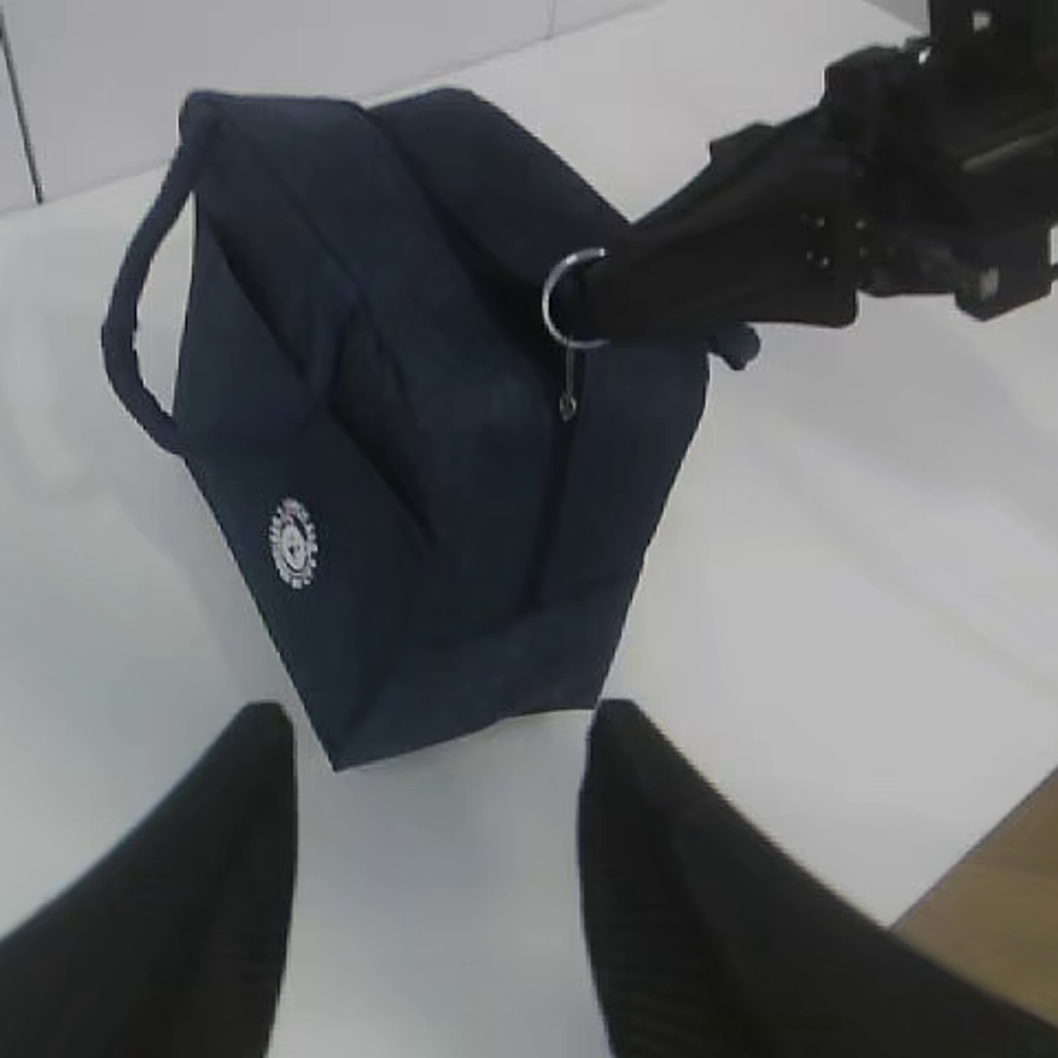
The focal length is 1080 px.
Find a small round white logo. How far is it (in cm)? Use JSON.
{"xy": [294, 530], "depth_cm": 39.3}
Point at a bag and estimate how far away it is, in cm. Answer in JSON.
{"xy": [435, 534], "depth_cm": 32.8}
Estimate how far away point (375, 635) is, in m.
0.362
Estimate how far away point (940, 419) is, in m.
0.594
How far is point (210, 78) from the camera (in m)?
0.651
